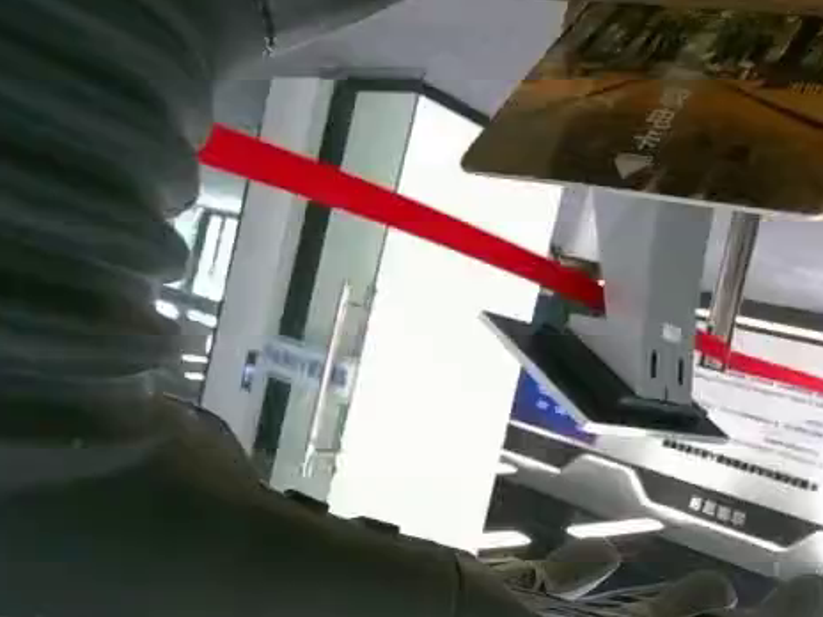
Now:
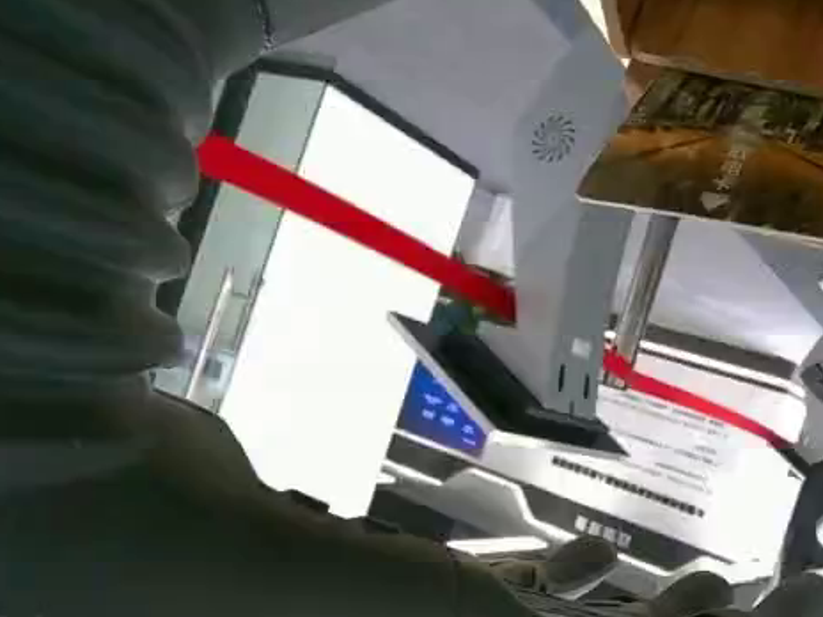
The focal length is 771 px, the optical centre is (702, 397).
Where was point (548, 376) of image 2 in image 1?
[640, 364]
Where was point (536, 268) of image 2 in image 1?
[619, 255]
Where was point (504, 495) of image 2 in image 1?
[619, 479]
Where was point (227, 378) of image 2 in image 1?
[352, 384]
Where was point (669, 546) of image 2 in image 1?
[784, 522]
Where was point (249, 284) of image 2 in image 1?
[363, 295]
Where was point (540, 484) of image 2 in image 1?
[653, 467]
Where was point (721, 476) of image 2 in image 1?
out of view
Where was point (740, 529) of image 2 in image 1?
out of view
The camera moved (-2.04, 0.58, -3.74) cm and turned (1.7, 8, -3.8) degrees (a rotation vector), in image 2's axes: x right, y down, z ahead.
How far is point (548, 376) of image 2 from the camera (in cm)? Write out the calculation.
Match in image 1: (640, 364)
Lens distortion: small
With the camera's turn undone = (640, 364) rotated by (-1.7, -8, 3.8) degrees = (532, 379)
Shift in x = 532 - 548 = -16 px
Pixels from centre = 532 - 702 = -170 px
Depth = (focal length · move right - pixels from centre · move ahead) / shift = (771 · (-2.04) - (-170) · (-3.74)) / (-16) = (-1572.84 - 635.8) / (-16) = -2208.64 / (-16) = 138.0 cm
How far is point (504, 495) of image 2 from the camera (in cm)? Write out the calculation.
Match in image 1: (619, 479)
Lens distortion: small
With the camera's turn undone = (619, 479) rotated by (-1.7, -8, 3.8) degrees = (501, 495)
Shift in x = 501 - 504 = -3 px, too small to triangulate
Depth ≈ 838.3 cm
